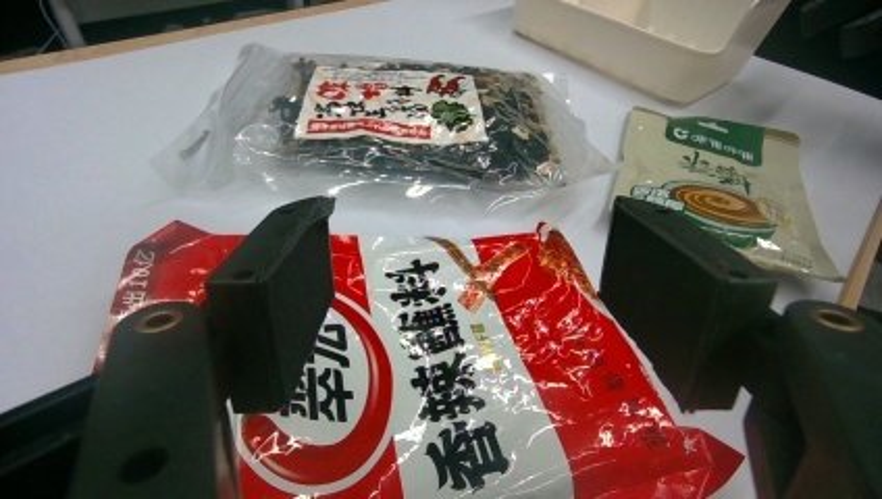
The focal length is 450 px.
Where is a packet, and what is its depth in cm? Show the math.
Pixel: (712, 167)
Edge pixels: (621, 173), (808, 205)
Span in pixels = sqrt((808 - 621)**2 + (205 - 173)**2) = 190 px
True span ~ 13.1 cm
Depth = focal length * true span / span in pixels = 450 * 13.1 / 190 = 31.0 cm
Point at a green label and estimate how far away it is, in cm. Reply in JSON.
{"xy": [731, 140], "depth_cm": 35.2}
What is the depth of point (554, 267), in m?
0.223
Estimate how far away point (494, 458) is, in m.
0.159
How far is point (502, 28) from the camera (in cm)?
50.8
